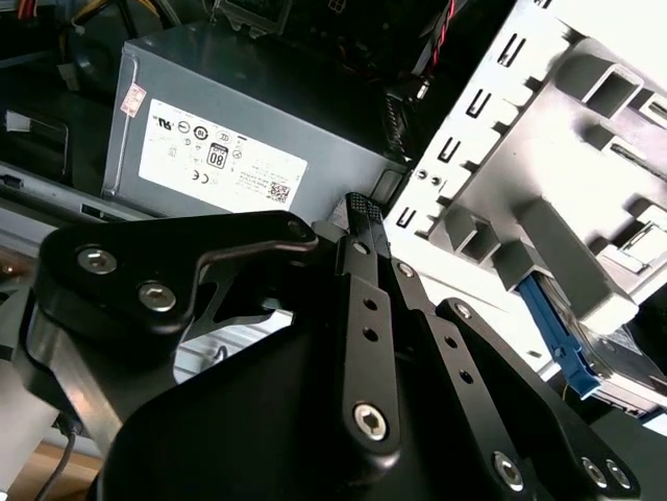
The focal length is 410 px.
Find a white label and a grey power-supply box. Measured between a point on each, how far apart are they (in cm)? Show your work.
White label: at (195, 157), depth ≈ 20.2 cm
Grey power-supply box: at (232, 122), depth ≈ 19.2 cm
Gap across the image ≈ 2.5 cm
Depth gap = 20.2 − 19.2 = 1.0 cm
Straight-line distance = √(gap across the image² + depth gap²) = √(2.5² + 1.0²) = 2.7 cm
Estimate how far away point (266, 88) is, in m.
0.204
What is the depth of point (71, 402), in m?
0.071
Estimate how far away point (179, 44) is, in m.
0.203
